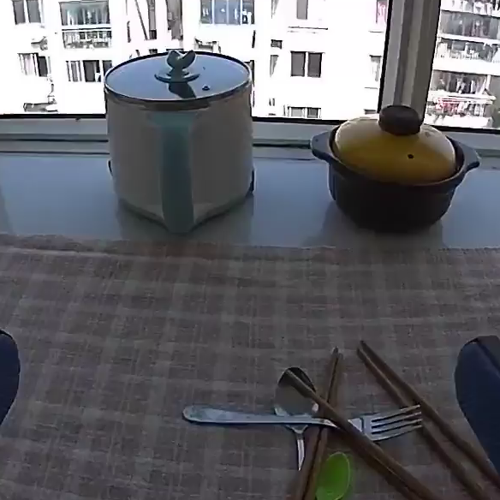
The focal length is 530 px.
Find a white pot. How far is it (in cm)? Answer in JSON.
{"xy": [179, 110], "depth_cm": 51.9}
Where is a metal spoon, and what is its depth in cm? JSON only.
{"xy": [288, 401], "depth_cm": 39.0}
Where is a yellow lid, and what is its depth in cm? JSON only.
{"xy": [393, 145], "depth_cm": 55.3}
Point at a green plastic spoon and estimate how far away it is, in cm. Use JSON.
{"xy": [336, 474], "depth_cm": 32.7}
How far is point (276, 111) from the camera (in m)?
0.771
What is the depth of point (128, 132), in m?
0.551
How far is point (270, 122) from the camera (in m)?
0.770
